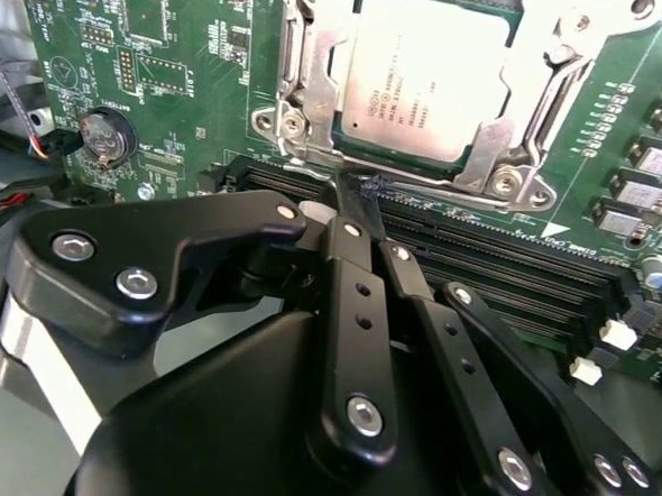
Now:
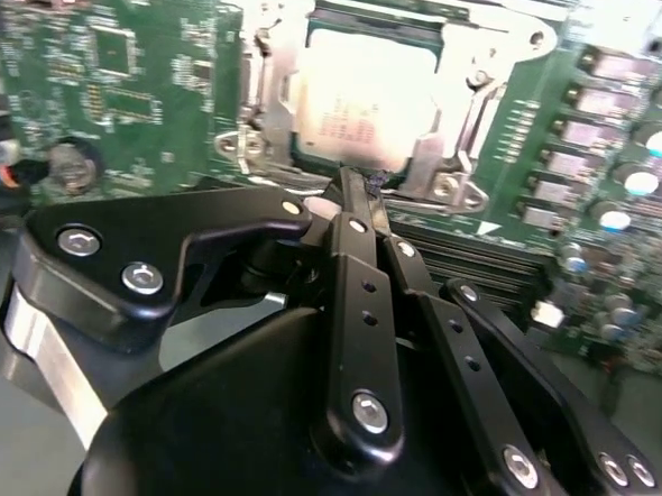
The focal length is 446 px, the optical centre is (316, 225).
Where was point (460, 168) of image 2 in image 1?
[528, 161]
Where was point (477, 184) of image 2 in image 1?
[546, 180]
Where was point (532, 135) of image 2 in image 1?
[621, 125]
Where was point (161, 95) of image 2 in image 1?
[194, 65]
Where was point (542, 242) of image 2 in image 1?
[619, 251]
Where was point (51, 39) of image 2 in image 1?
[83, 1]
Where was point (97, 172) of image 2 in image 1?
[128, 145]
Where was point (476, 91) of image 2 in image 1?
[556, 70]
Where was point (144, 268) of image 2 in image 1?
[138, 273]
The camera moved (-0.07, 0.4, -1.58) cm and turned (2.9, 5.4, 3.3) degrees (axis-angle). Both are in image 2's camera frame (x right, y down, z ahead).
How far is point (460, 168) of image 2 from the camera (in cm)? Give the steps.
Match in image 1: (528, 161)
Lens distortion: small
Corrected for the turn = (528, 161) rotated by (-2.9, -5.4, -3.3) degrees = (474, 176)
Shift in x = 474 - 460 = 14 px
Pixels from centre = 474 - 316 = 158 px
Depth = (focal length * move right - pixels from centre * move ahead) / shift = (446 * (-0.07) - 158 * (-1.58)) / 14 = (-31.22 - (-249.64)) / 14 = 218.42 / 14 = 15.6 cm
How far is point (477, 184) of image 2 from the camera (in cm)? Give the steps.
Match in image 1: (546, 180)
Lens distortion: small
Corrected for the turn = (546, 180) rotated by (-2.9, -5.4, -3.3) degrees = (492, 193)
Shift in x = 492 - 477 = 15 px
Pixels from centre = 492 - 316 = 176 px
Depth = (focal length * move right - pixels from centre * move ahead) / shift = (446 * (-0.07) - 176 * (-1.58)) / 15 = (-31.22 - (-278.08)) / 15 = 246.86 / 15 = 16.5 cm
